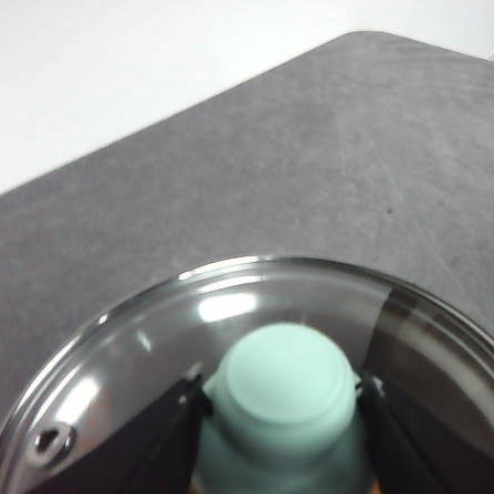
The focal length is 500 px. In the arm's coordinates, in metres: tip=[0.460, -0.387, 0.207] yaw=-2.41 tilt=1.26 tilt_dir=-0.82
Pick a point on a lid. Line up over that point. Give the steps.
Lid: pixel (393, 330)
Spot straight below the gripper: (283, 367)
Error right in the picture ~ 0.041 m
Error up in the picture ~ 0.049 m
Picture right, in the arm's axes = (cos(yaw), sin(yaw)) = (cos(-2.41), sin(-2.41)) = (-0.744, -0.668)
Picture up, in the arm's axes = (-sin(yaw), cos(yaw)) = (0.668, -0.744)
Move = error right * picture right + error up * picture up = 0.041 * (-0.744, -0.668) + 0.049 * (0.668, -0.744) = (0.002, -0.064) m
Goal = tip + move = (0.460, -0.387) + (0.002, -0.064) = (0.462, -0.451) m
Length of the move = sqrt(0.002**2 + (-0.064)**2) = 0.064 m
Lined up before moving (within 0.02 m)? 0.064 >= 0.02, so no
